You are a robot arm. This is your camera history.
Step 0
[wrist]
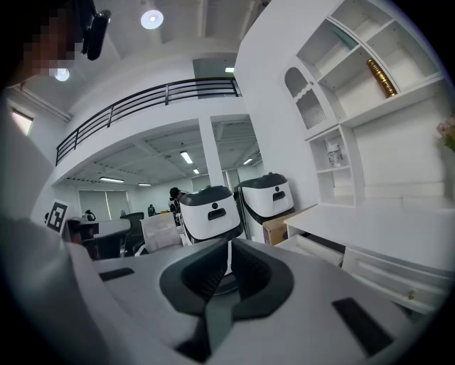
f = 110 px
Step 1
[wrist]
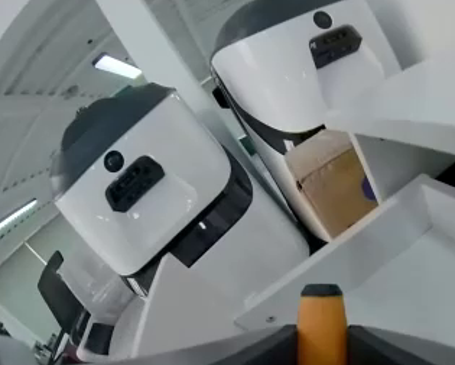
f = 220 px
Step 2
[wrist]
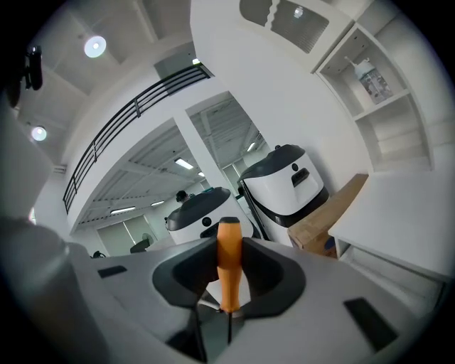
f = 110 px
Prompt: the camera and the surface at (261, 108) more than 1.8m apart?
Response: no

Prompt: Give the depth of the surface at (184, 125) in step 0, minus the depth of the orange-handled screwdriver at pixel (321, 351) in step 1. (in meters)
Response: 1.74m

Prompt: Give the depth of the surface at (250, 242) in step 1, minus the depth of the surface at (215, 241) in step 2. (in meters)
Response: 0.59m

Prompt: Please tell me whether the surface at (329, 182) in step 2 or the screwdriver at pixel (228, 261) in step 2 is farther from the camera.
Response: the surface at (329, 182) in step 2

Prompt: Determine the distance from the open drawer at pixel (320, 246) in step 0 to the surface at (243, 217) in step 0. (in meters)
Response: 0.95m

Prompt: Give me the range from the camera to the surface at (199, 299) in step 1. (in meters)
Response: 0.23m

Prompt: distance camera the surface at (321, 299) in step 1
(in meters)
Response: 0.09m

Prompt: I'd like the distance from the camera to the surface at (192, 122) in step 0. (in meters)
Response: 1.81m

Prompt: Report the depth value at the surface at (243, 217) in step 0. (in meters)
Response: 1.32m

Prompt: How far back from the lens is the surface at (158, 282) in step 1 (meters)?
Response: 0.21m

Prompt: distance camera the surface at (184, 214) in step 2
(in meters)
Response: 0.58m

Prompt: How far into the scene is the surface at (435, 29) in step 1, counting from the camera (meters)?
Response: 0.42m

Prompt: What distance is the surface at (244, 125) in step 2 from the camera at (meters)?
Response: 3.46m

